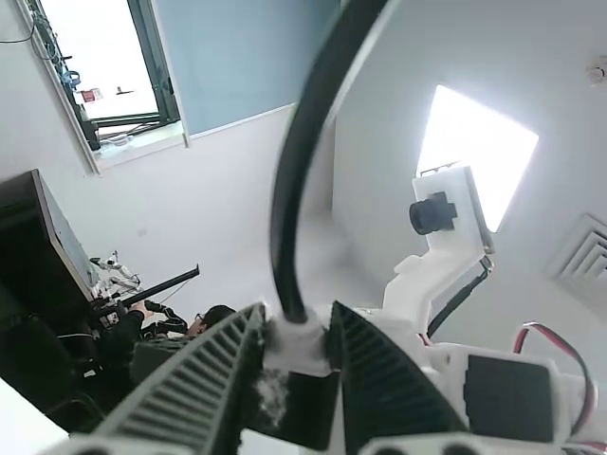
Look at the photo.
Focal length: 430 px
So how far away from us is the plug @ (301, 347) in this picture? No need to be exact.
Around 0.12 m
Say whether pixel (414, 391) is located less than 0.05 m from the camera that shot this.
No
Tell me the depth offset from pixel (513, 140) to pixel (137, 243). No need to be exact.
Around 1.27 m
Give the depth of pixel (165, 33) relative to the camera. No need to be exact.
Around 1.80 m
Measure how far pixel (414, 391) and the plug @ (301, 347) are from each other. No need to be exact.
Around 0.04 m
What's the depth of pixel (236, 377) in this frame? No need to be exact.
Around 0.09 m
Which is farther from the spot the photo was taken from, pixel (139, 154) or pixel (551, 125)?
Pixel (139, 154)
Estimate the true distance between pixel (165, 33) and pixel (551, 125). No need to be exact.
Around 1.49 m
